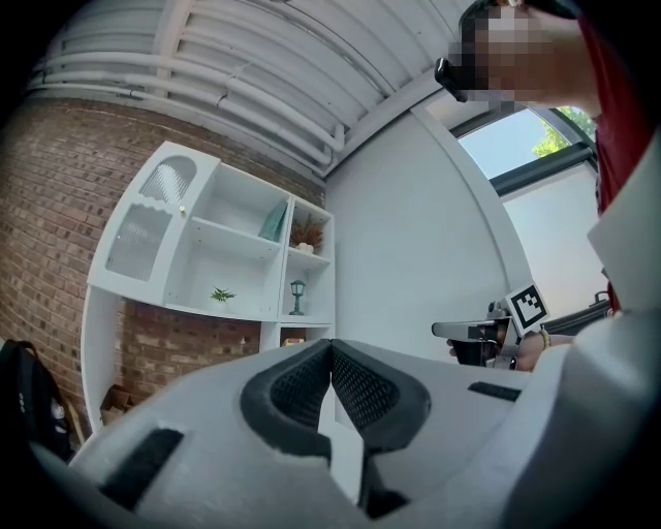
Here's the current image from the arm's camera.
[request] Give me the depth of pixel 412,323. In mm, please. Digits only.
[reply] 642
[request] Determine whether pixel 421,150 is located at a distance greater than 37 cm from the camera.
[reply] yep
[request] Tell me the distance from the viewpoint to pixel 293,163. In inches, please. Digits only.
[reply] 52.7
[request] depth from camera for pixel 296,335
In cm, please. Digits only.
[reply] 92.6
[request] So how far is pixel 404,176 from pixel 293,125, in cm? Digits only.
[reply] 95.3
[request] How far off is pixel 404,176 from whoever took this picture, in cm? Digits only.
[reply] 87.1
